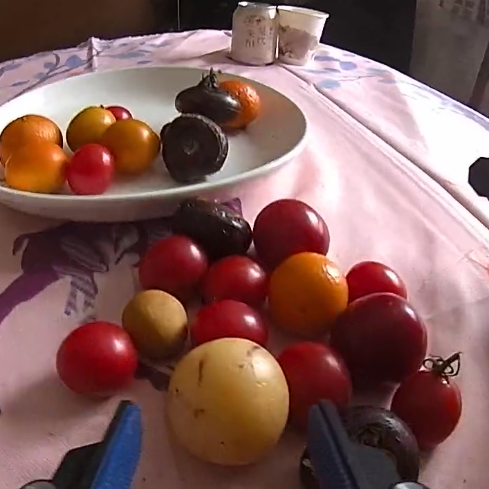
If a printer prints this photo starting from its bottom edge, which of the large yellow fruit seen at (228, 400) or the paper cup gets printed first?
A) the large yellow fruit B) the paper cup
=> A
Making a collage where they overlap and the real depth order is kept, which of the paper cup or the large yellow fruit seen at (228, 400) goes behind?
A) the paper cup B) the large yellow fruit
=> A
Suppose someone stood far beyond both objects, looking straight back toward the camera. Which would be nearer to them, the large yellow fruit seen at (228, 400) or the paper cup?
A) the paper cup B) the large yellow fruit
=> A
